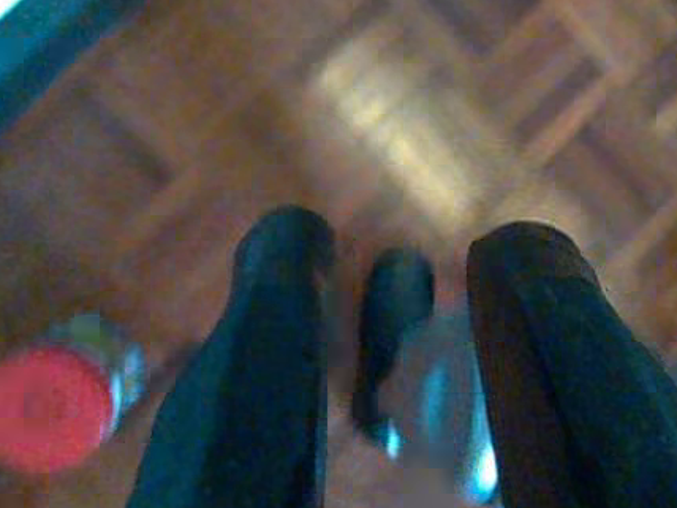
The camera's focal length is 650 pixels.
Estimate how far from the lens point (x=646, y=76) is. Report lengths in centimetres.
65.4cm.

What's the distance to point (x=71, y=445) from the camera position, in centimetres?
It's roughly 52.2cm from the lens.

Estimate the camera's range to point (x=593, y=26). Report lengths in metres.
About 0.643m from the camera.

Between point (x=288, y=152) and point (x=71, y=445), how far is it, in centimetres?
I get 31.6cm.

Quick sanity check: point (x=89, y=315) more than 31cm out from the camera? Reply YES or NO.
YES

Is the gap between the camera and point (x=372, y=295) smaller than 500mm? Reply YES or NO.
NO

